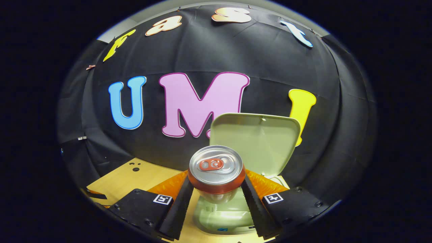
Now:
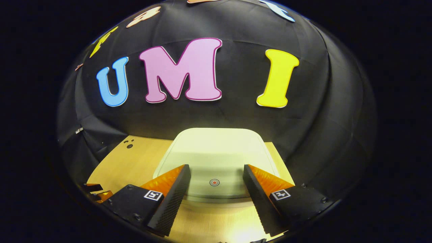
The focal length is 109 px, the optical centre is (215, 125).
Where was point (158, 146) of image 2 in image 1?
[167, 174]
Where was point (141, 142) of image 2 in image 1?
[148, 168]
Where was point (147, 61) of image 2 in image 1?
[168, 89]
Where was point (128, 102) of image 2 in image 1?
[142, 128]
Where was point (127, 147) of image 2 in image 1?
[132, 169]
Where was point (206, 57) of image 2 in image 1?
[233, 96]
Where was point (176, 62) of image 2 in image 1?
[200, 98]
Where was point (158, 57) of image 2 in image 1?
[181, 86]
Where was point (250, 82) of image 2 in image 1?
hidden
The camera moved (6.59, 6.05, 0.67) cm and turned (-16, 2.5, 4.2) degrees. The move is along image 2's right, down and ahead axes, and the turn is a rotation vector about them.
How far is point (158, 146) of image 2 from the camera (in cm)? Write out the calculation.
Same point in image 1: (167, 174)
Lens distortion: too large to triangulate
Estimated depth ≈ 64.5 cm
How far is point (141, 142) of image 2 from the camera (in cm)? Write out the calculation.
Same point in image 1: (148, 168)
Lens distortion: too large to triangulate
Estimated depth ≈ 66.2 cm
